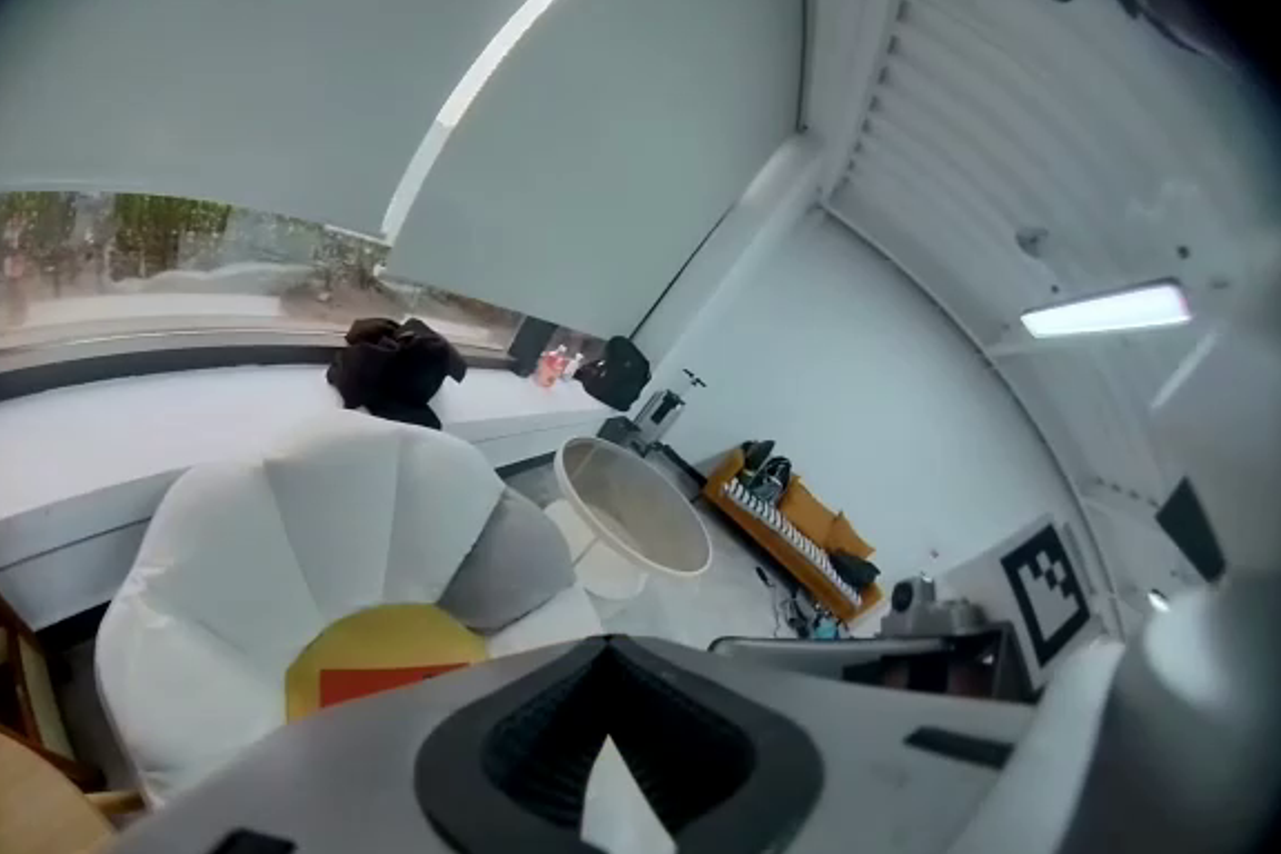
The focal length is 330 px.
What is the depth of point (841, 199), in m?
1.948
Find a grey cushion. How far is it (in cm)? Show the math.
Location: (514, 568)
Endpoints: (483, 630), (549, 519)
Span in pixels = √((549 − 483)² + (630 − 519)²) = 129 px
True span ≈ 28.4 cm
Distance from the camera = focal length × true span ÷ span in pixels = 330 × 28.4 ÷ 129 = 72.7 cm
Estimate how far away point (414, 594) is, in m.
0.628
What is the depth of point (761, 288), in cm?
243.4
